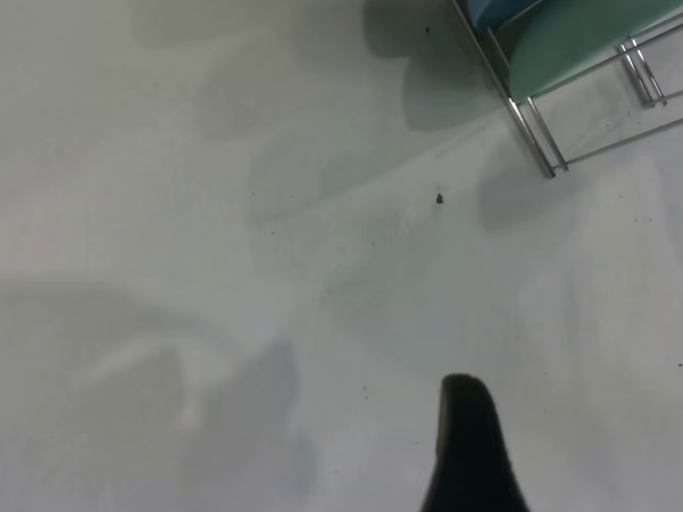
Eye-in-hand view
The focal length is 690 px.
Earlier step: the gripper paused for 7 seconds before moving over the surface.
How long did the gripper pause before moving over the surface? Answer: 7 seconds
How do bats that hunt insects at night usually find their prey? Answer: They make high-pitched calls and listen for the echoes.
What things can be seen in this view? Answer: Wire rack, green and blue items, pale surface, dark gripper finger
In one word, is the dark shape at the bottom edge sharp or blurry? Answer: Blurry
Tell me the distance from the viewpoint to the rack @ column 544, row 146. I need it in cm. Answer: 33.9
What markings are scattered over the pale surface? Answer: Small dark specks
